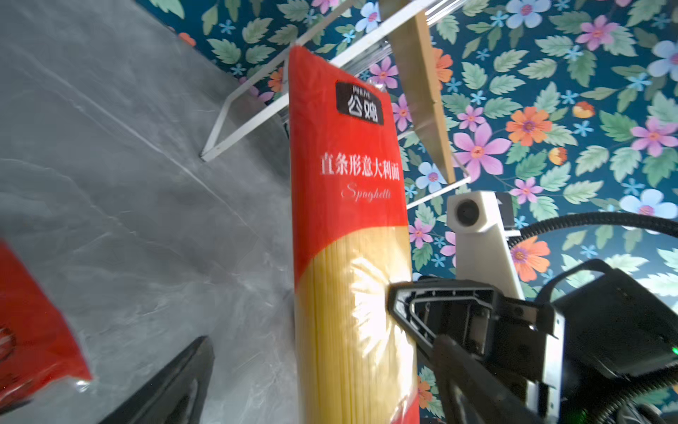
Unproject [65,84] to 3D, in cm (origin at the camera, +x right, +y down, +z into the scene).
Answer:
(-24.7, -11.6, 22.4)

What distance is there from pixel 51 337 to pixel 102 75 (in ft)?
0.850

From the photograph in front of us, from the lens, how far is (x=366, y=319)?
13.9cm

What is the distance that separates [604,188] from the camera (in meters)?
0.526

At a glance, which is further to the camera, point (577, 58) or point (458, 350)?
point (577, 58)

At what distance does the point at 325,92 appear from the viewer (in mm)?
148

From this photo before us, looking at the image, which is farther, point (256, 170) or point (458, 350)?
point (256, 170)

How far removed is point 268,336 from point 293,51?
0.327 meters

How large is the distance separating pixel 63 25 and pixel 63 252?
232 millimetres

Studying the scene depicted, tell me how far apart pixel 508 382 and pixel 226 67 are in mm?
675

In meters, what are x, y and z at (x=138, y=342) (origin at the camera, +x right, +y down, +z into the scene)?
(-0.158, 0.101, 0.199)

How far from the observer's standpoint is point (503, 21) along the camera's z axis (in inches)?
23.39

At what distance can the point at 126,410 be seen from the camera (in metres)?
0.061

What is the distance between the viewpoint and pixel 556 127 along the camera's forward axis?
555mm

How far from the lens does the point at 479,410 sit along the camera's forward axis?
79mm

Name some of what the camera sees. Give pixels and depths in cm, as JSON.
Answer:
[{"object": "red pack", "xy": [348, 219], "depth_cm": 14.2}]

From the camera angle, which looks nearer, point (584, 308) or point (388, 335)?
point (388, 335)

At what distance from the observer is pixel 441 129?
353 mm
